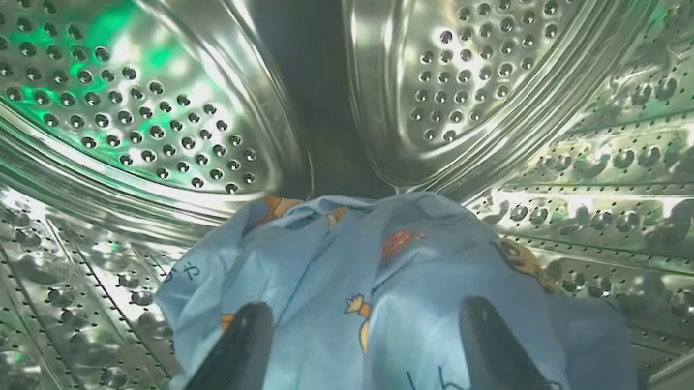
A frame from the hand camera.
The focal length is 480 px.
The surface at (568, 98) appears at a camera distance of 312mm.
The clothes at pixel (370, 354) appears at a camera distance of 123mm.
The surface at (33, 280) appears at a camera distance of 275mm.
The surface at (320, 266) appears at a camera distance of 153mm.
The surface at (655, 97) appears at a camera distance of 265mm.
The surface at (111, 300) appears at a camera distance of 293mm.
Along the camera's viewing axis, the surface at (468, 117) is 341mm out.
